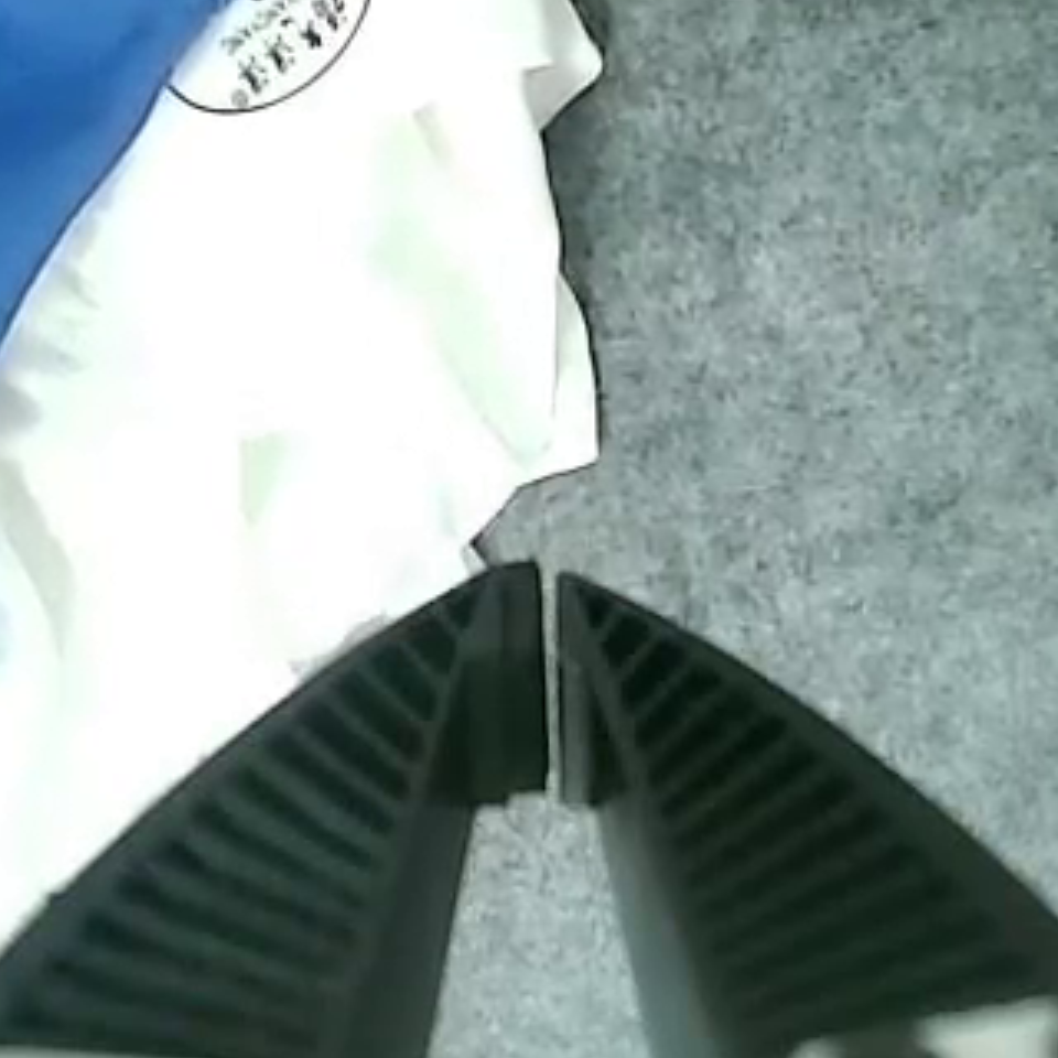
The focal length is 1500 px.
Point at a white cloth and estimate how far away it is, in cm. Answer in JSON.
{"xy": [292, 358], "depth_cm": 20.0}
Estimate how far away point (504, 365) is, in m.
0.20
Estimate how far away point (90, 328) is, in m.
0.20
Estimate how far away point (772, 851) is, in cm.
9.8
